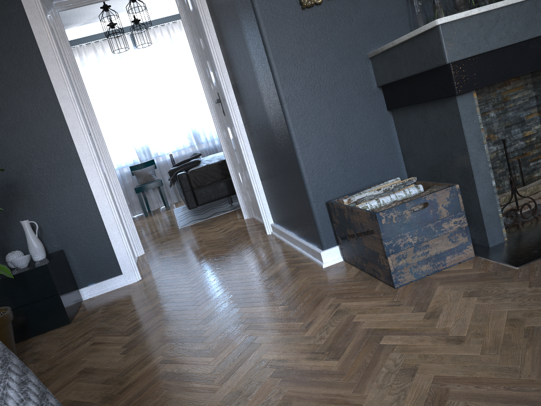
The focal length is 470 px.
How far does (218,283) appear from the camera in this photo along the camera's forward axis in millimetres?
2701

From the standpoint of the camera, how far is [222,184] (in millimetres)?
5154

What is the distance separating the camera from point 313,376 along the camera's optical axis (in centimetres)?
145

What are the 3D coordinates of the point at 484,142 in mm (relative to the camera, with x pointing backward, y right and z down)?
(-1970, 899, -286)

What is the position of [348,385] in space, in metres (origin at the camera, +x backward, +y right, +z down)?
(-1.35, 0.23, 0.50)

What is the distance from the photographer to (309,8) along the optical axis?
228cm

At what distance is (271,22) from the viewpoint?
7.38 ft

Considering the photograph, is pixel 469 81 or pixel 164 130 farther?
pixel 164 130

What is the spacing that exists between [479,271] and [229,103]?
2.14 meters

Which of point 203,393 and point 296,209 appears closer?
point 203,393

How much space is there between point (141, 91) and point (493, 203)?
6539mm

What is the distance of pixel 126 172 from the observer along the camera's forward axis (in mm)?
7610

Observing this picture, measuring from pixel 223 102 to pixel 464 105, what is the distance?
251cm

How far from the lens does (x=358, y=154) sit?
7.95 feet

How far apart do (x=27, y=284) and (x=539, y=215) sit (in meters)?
2.73

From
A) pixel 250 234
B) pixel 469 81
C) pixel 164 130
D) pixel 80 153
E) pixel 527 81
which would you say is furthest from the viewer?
pixel 164 130

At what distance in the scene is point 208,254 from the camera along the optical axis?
3.47m

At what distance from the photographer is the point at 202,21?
3.26 metres

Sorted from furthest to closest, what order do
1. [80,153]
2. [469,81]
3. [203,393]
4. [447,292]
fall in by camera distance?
[80,153]
[469,81]
[447,292]
[203,393]

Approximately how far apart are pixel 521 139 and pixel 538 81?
31 cm

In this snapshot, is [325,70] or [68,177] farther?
[68,177]

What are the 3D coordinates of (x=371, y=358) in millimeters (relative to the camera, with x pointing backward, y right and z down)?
(-1455, 314, 458)

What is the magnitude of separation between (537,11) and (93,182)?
8.81 feet
